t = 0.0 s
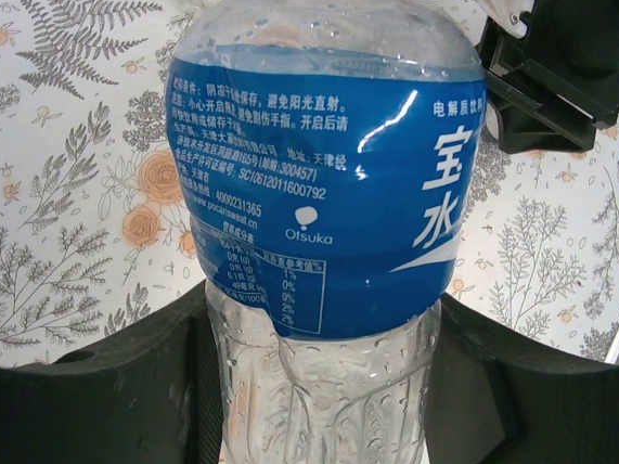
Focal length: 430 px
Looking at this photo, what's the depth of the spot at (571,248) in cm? 35.1
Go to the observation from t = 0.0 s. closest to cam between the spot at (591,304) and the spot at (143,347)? spot at (143,347)
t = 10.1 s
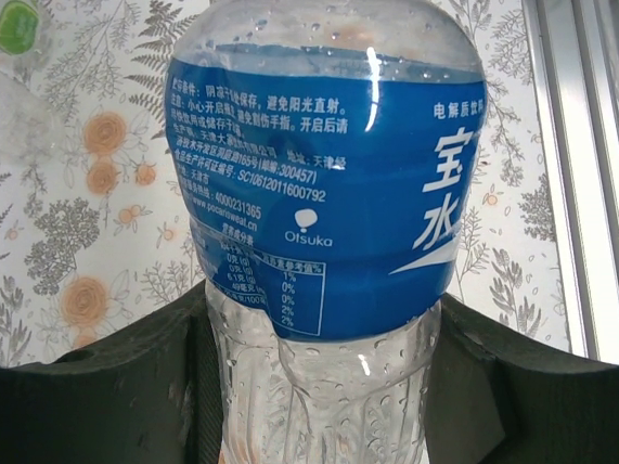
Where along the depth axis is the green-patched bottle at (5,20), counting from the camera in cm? 34.7
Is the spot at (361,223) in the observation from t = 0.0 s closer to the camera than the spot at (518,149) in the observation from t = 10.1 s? yes
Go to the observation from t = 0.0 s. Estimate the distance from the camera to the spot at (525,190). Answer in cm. 35.2
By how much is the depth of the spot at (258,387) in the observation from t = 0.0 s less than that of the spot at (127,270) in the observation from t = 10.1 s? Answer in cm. 25.3
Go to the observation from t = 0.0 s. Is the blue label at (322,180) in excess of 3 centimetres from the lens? yes
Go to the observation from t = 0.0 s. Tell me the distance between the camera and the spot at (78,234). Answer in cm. 31.5
